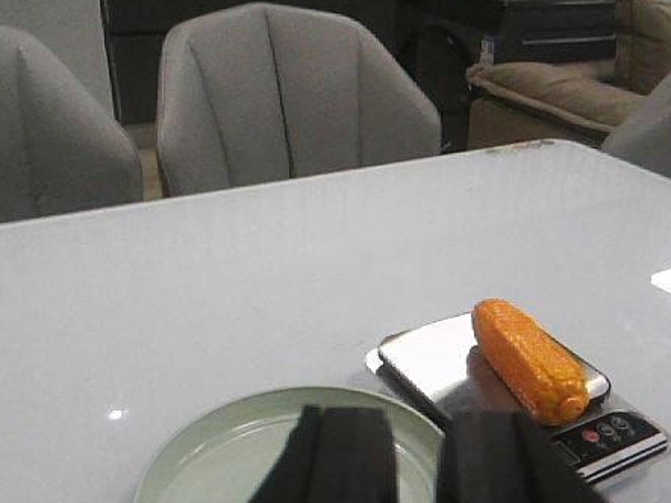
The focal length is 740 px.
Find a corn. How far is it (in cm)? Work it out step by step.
Location: (544, 376)
Edges: (504, 381), (551, 338)
Size in the image = sqrt((551 - 504)^2 + (381 - 338)^2) = 64 px
True size: about 4.5 cm
Depth = focal length * true size / size in the image = 740 * 4.5 / 64 = 52.0 cm
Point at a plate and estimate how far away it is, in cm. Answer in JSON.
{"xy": [206, 471], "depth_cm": 48.0}
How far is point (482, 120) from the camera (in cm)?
213.1
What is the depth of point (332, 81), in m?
1.300
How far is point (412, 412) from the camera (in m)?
0.516
